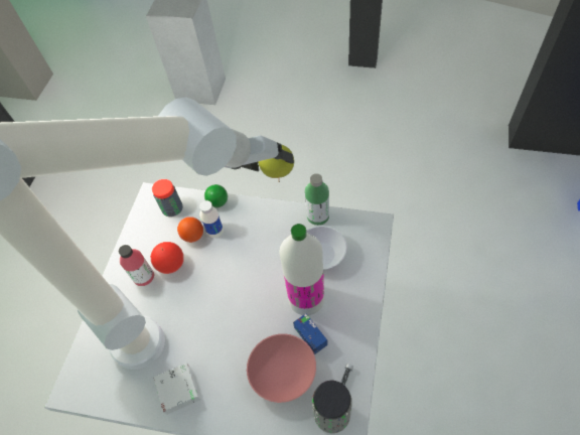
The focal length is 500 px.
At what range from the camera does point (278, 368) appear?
3.652 ft

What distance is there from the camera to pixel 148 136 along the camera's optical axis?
30.17 inches

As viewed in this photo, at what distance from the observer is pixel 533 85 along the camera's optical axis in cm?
208.7

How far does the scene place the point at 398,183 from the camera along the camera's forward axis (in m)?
2.286

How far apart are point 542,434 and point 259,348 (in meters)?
1.162

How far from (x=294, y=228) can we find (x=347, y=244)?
36.3 cm

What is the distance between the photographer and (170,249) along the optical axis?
1.233 m

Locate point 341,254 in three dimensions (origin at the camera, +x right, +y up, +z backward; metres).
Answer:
(0.130, -0.093, -1.245)

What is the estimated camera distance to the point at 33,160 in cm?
65.9

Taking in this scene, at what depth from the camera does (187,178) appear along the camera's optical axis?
2.396m

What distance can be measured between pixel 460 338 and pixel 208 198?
3.702 feet

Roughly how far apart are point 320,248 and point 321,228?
272mm

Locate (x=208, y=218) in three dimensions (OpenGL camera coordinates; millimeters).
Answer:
(-202, -2, -1259)

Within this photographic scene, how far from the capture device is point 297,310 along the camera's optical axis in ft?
3.846

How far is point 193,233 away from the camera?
127.9 cm

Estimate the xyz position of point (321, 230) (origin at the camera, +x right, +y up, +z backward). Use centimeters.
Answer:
(8.2, -3.3, -128.1)

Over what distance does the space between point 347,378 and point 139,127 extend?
68.3cm

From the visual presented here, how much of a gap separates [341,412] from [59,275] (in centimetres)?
55.2
